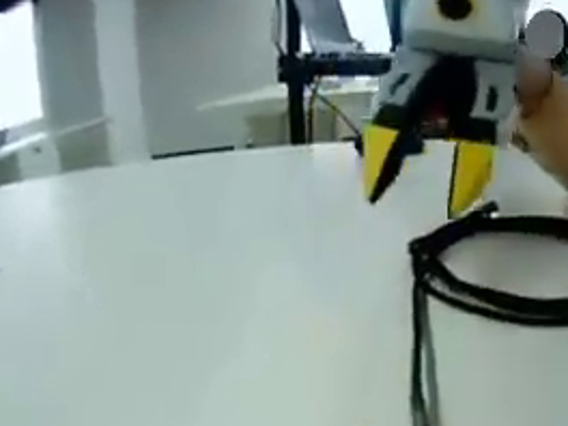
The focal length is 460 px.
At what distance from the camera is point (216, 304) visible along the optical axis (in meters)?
0.279

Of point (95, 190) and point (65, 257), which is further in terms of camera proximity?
point (95, 190)

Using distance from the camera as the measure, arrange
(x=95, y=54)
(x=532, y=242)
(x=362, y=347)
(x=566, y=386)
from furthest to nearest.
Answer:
(x=95, y=54)
(x=532, y=242)
(x=362, y=347)
(x=566, y=386)

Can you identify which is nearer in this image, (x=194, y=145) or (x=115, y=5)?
(x=115, y=5)

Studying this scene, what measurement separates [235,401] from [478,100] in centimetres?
22.8

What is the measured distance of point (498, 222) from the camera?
330 millimetres

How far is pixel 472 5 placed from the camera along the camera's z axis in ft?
0.825

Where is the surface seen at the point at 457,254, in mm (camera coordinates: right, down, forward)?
(120, 28, 300)

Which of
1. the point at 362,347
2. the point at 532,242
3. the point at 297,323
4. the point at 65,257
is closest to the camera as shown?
the point at 362,347

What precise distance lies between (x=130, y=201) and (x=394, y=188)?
1.093 ft

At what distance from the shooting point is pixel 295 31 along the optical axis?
929mm

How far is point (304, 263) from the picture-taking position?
0.318 meters

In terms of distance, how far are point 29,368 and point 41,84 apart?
4907mm

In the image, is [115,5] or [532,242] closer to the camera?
[532,242]

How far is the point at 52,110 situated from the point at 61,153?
1.338 metres

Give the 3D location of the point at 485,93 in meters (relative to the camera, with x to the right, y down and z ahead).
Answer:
(0.126, -0.081, 0.268)

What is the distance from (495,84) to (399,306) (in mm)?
159

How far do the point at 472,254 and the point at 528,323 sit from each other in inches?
3.68

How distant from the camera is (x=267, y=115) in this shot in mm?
2245

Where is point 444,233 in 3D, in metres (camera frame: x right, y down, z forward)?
(0.118, 0.014, 0.322)

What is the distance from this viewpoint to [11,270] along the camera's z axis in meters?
0.405

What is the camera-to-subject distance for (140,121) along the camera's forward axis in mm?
4674

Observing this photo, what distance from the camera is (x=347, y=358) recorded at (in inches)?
8.23
